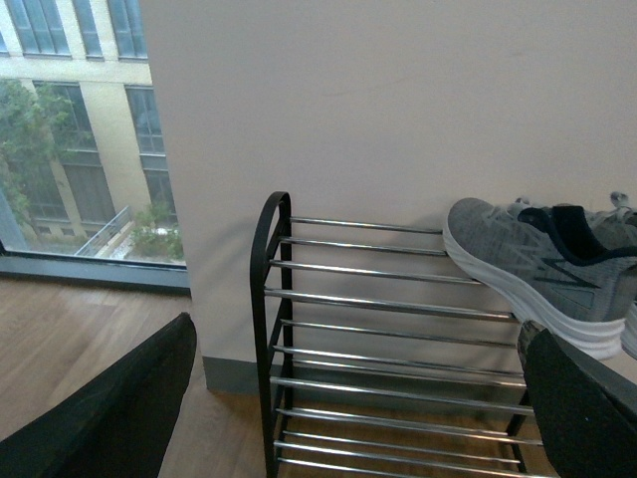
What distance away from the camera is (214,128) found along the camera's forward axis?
0.535 m

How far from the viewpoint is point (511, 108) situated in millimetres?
481

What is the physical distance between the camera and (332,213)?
22.77 inches

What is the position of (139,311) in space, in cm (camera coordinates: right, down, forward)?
(-47.0, 17.6, 104.1)

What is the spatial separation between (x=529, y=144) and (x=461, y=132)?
0.088m

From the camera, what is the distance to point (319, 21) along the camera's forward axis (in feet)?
1.490

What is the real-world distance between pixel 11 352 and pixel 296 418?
2.280ft

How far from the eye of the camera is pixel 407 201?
1.820ft

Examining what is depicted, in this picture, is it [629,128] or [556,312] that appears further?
[629,128]

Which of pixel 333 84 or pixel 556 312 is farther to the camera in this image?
pixel 333 84

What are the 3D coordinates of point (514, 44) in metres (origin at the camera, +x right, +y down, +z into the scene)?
(0.222, -0.227, 0.447)

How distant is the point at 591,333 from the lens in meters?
0.327

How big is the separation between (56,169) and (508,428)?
1245 mm

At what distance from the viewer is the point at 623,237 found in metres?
0.328

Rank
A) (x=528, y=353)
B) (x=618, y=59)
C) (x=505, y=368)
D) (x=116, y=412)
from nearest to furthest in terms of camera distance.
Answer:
(x=116, y=412) → (x=528, y=353) → (x=618, y=59) → (x=505, y=368)

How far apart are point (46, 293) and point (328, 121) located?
39.39 inches

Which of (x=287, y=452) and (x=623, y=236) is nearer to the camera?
(x=623, y=236)

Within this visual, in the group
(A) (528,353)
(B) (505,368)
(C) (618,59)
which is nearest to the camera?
(A) (528,353)

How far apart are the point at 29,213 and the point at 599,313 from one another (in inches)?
53.65

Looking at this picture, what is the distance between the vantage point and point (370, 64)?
47.2 cm

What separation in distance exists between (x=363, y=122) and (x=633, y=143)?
0.335 meters

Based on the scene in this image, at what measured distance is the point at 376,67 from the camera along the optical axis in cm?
47.3

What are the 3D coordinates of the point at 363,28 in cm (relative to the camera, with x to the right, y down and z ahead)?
(5.2, -24.8, 45.3)
